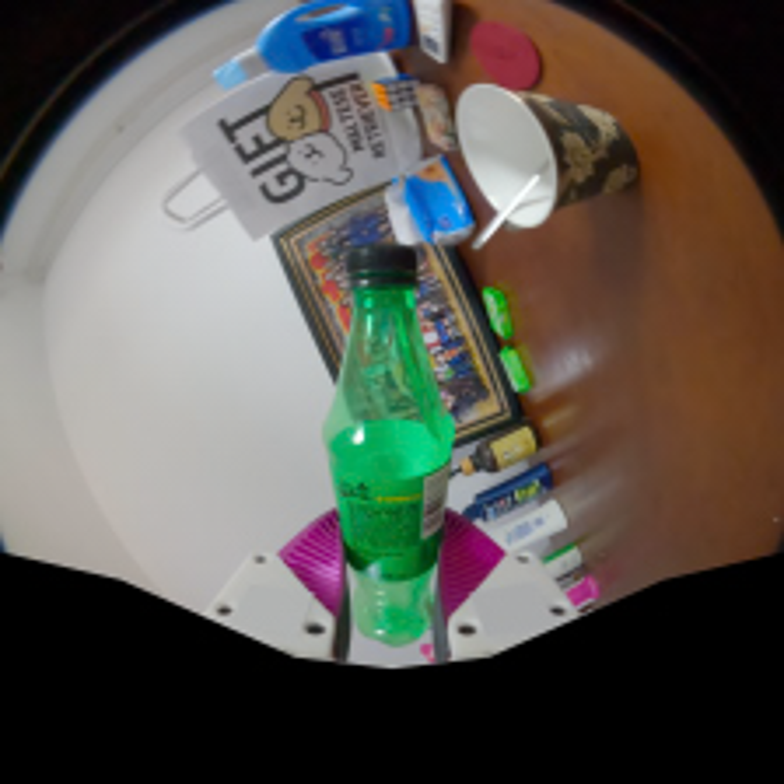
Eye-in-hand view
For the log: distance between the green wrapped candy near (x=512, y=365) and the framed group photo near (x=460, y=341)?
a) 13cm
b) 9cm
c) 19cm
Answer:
a) 13cm
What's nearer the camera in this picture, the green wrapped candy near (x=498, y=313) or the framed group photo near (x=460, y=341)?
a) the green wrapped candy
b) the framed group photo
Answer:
a) the green wrapped candy
